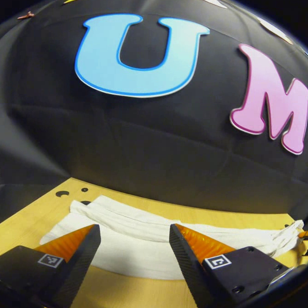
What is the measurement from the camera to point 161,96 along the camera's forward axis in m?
0.295

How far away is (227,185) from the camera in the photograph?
39.8 centimetres

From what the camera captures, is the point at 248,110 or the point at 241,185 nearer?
the point at 248,110

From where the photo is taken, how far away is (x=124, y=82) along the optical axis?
280 millimetres

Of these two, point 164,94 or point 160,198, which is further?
point 160,198

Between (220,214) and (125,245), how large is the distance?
35.6cm

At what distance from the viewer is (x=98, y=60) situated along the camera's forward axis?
256 millimetres

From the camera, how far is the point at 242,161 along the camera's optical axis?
0.350 meters

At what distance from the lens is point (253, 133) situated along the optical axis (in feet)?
0.981

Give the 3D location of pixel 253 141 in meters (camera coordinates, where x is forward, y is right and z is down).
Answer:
(0.318, 0.261, -0.041)

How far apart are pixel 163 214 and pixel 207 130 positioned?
0.961ft

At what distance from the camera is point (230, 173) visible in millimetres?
374

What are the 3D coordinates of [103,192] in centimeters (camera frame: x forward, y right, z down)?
(44.5, -16.3, 14.3)

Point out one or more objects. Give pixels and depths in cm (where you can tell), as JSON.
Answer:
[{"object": "wooden table", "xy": [127, 300]}, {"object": "black cloth wall", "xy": [136, 149], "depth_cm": 36.7}]

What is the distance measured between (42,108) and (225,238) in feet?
2.260

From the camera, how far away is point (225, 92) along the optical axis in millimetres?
279

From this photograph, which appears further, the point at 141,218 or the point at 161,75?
the point at 141,218

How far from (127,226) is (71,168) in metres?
0.291
